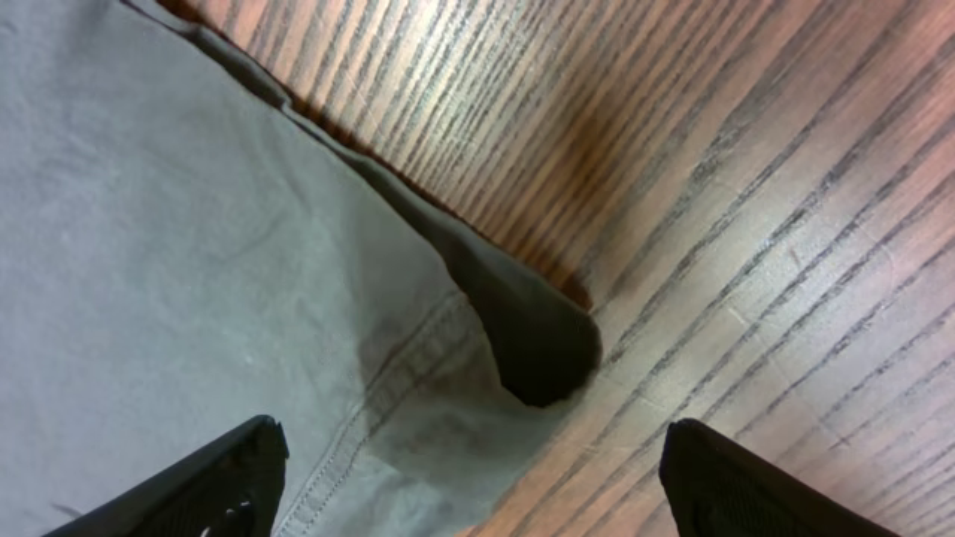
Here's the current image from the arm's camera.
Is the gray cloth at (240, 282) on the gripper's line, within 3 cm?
No
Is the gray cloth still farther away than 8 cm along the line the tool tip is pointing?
No
